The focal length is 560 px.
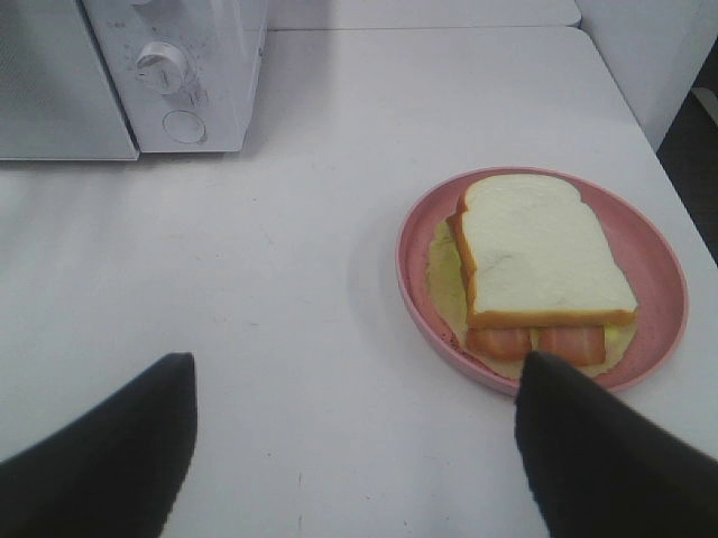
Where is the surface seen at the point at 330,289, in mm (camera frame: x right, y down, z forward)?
(-22, 33, 441)

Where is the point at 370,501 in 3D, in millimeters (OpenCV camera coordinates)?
(7, 153, 340)

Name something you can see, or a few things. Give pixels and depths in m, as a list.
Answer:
- round pink dish (661, 263): 0.422 m
- sandwich (544, 252): 0.394 m

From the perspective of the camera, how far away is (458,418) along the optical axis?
37.3cm

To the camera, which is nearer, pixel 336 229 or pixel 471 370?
pixel 471 370

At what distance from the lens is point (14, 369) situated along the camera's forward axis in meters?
0.398

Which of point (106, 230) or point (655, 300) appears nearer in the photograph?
point (655, 300)

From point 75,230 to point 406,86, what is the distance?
36.0 cm

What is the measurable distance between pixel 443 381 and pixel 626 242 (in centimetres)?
18.8

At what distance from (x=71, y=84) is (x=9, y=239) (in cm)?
14.0

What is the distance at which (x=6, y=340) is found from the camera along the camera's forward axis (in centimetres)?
41.4

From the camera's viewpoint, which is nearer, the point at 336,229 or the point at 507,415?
the point at 507,415

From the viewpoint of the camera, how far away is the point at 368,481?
0.347 metres

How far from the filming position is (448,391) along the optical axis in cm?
38.5

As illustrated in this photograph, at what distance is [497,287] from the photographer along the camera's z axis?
37.6 cm

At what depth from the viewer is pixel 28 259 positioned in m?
0.462

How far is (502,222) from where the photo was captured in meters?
0.412

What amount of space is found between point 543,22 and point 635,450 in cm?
71.6
